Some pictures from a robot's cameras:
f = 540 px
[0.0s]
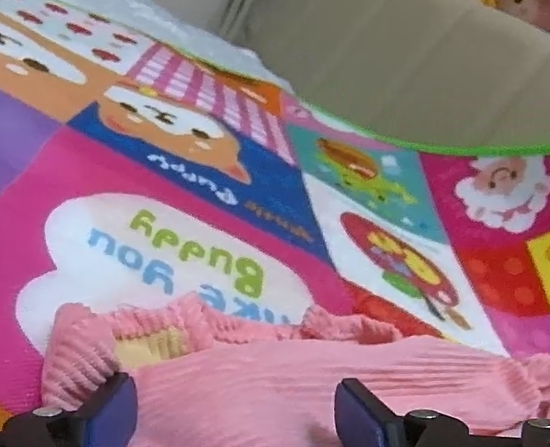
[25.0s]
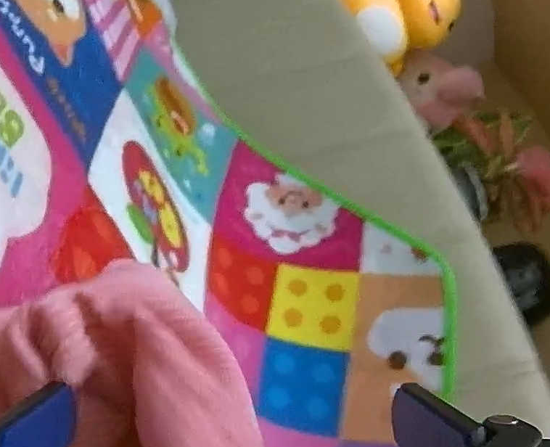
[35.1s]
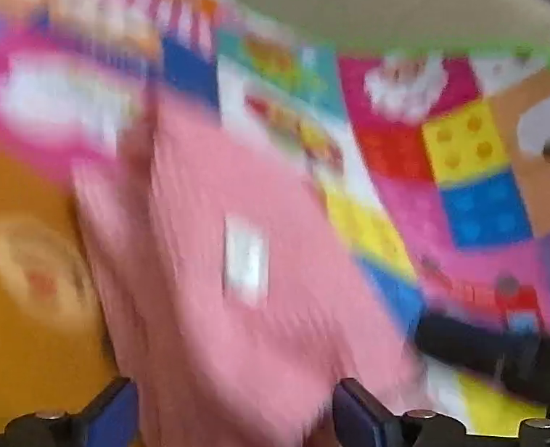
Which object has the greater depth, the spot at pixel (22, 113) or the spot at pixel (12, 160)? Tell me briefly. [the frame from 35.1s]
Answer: the spot at pixel (22, 113)
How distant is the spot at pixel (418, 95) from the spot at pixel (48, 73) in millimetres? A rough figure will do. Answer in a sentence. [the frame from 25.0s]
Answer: I get 1205 mm.
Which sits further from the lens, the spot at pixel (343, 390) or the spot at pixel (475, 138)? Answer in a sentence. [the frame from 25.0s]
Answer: That would be the spot at pixel (475, 138).
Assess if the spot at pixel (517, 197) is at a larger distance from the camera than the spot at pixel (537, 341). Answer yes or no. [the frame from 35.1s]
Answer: yes
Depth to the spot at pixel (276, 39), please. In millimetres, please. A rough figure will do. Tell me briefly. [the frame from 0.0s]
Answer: 1179 mm from the camera.
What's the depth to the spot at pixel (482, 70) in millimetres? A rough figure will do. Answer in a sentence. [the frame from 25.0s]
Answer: I'd estimate 1588 mm.
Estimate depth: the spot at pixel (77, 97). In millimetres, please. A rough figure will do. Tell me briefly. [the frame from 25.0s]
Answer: Somewhere near 384 mm.
